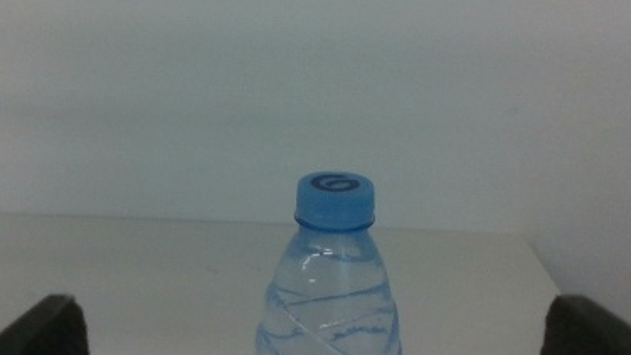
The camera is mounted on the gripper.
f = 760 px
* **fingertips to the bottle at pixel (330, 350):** 0.187 metres
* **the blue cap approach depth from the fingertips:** 0.172 metres
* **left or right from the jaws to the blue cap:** right
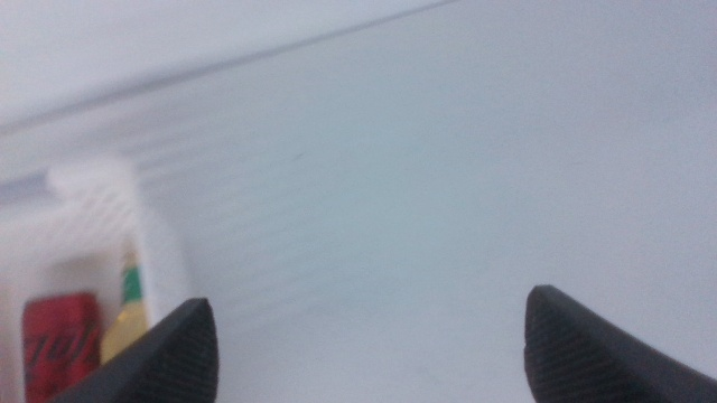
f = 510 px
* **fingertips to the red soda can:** 0.381 metres
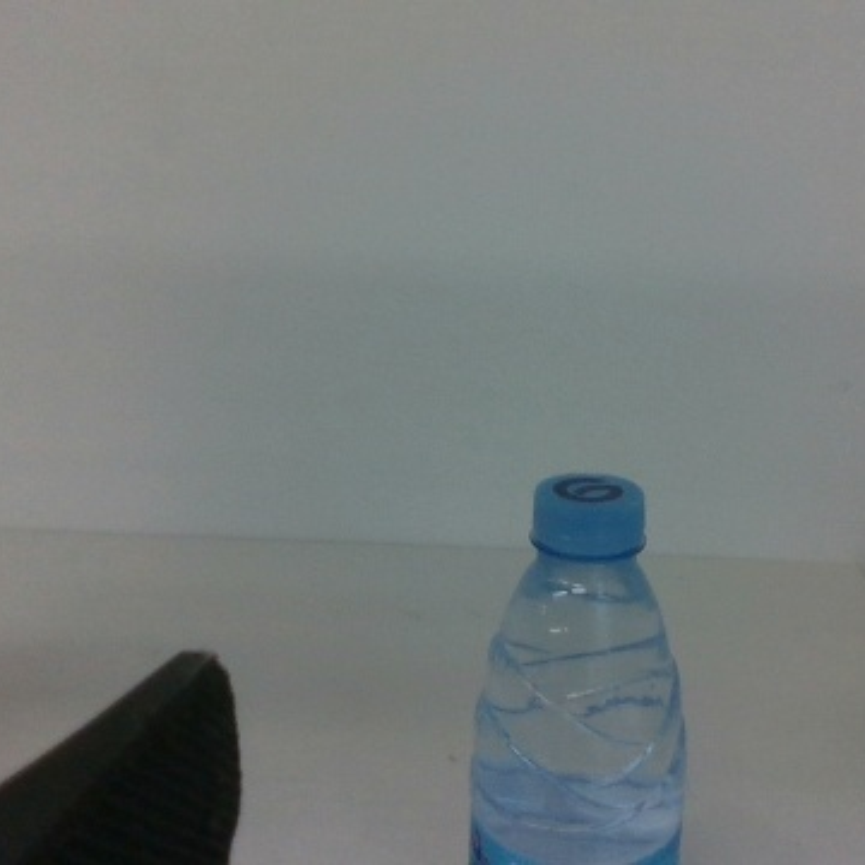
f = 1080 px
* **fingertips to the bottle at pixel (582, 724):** 0.185 metres
